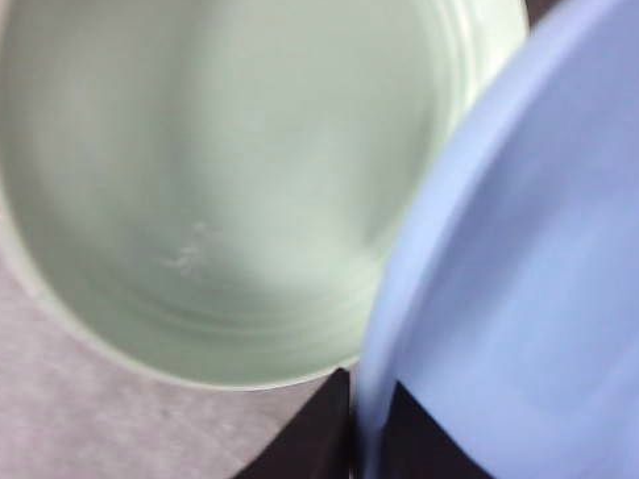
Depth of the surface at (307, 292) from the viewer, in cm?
~25.5 centimetres
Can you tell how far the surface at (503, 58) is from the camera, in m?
~0.232 metres
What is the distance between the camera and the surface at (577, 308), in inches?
~6.0 inches
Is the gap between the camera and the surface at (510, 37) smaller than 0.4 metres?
Yes
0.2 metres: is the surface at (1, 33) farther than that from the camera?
No
